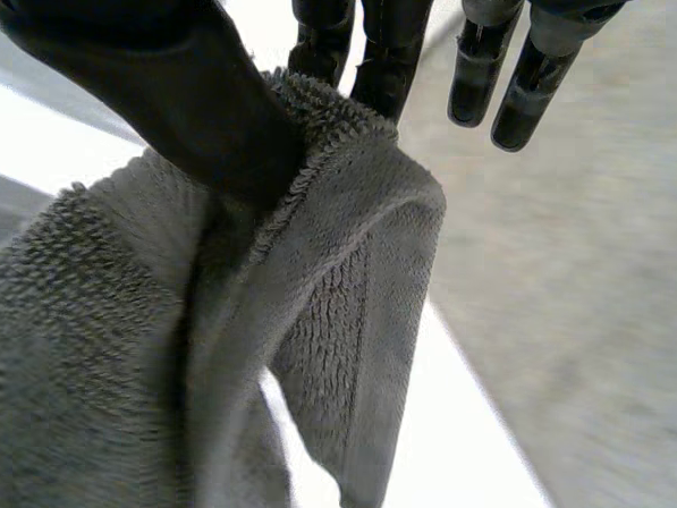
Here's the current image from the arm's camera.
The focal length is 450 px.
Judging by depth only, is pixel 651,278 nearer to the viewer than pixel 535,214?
yes

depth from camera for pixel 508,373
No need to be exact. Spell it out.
sixty-two centimetres

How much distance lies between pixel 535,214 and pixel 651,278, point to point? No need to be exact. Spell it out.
seventeen centimetres

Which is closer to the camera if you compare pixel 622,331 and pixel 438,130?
pixel 622,331

